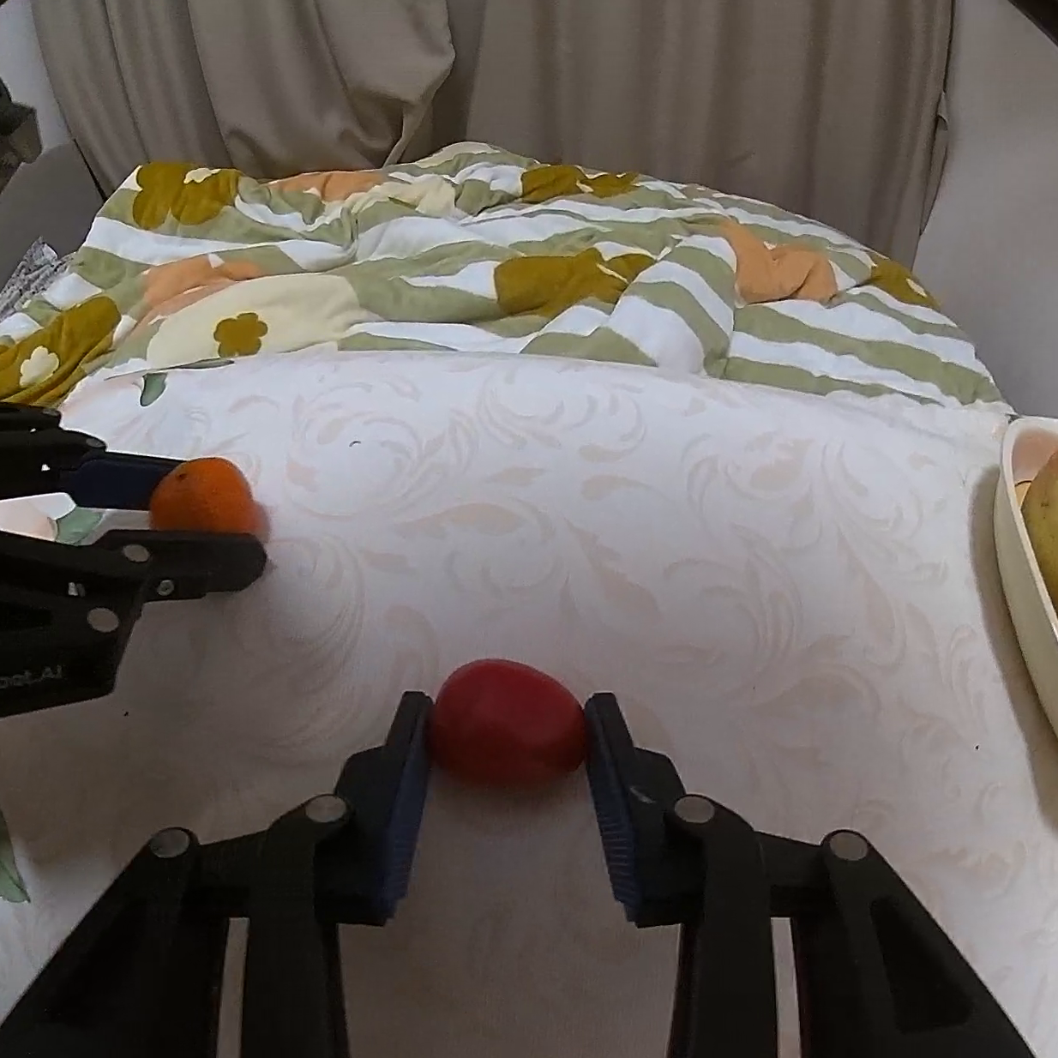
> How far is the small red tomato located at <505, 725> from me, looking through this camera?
Estimated at 10.6 cm.
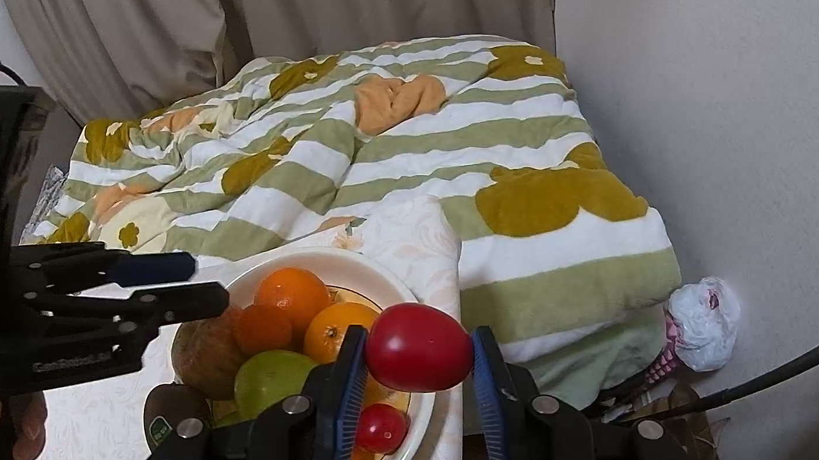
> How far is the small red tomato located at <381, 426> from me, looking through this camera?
Estimated at 18.1 cm.
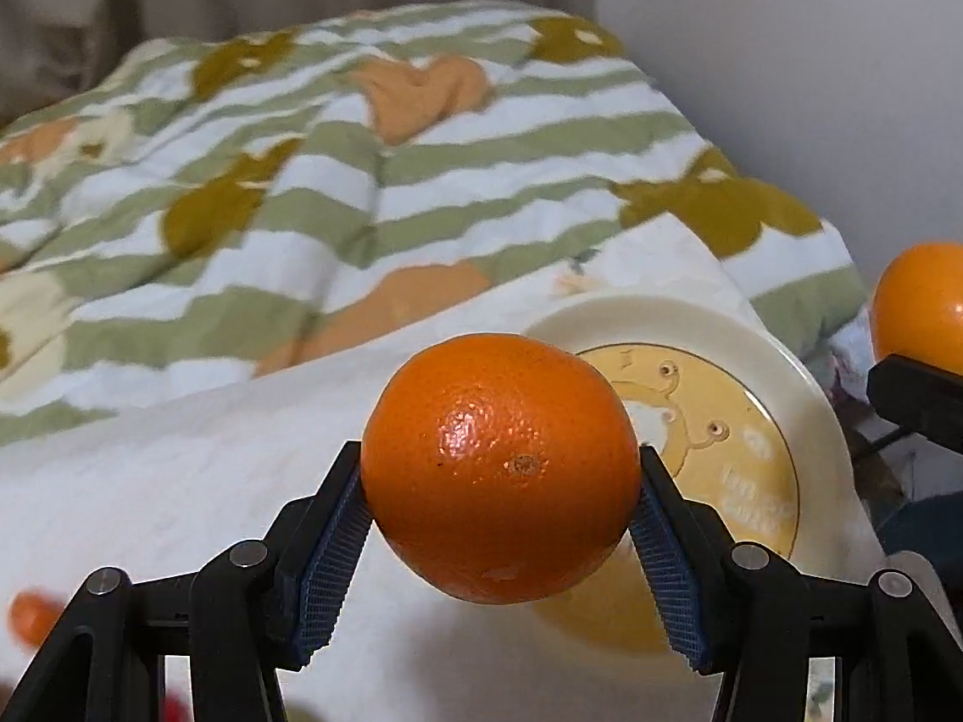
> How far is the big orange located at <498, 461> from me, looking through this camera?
Estimated at 8.4 cm.
